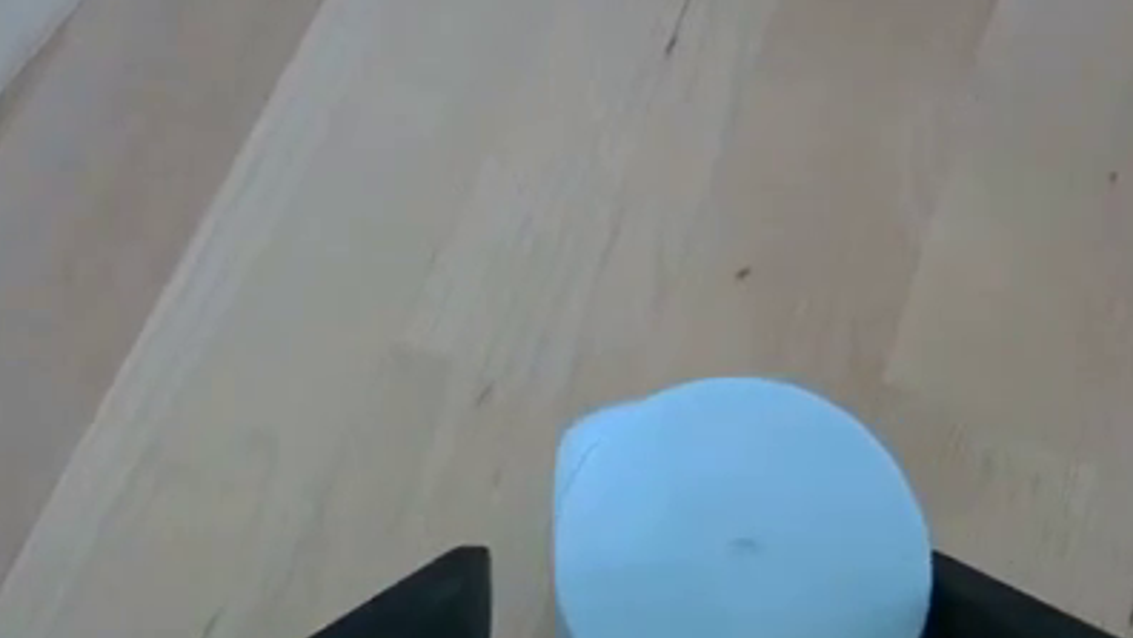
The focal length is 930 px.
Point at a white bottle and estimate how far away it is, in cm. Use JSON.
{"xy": [745, 545], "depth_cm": 9.0}
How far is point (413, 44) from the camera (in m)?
0.202
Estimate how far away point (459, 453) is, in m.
0.180
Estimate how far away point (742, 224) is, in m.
0.196
